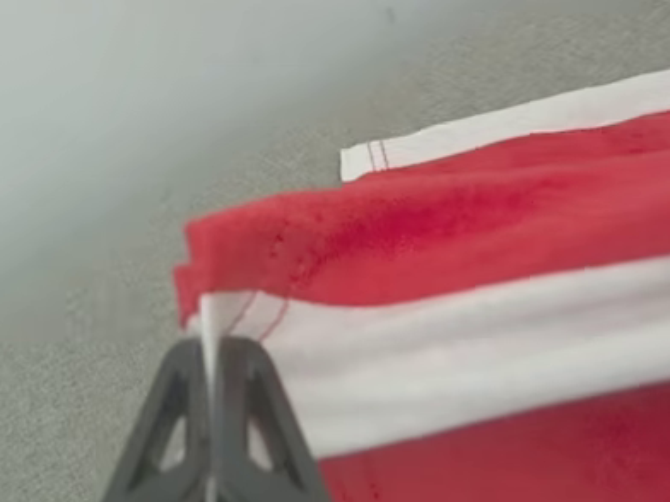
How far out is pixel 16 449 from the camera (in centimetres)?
26.2

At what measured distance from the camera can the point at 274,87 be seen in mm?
467

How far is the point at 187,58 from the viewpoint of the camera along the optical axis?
0.426m

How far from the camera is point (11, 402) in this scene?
0.908 feet

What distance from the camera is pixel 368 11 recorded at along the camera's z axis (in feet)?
1.523

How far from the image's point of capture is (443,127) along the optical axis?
12.76 inches

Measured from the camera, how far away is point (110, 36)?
395mm

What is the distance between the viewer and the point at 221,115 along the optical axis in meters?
0.461

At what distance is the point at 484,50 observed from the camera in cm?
35.1
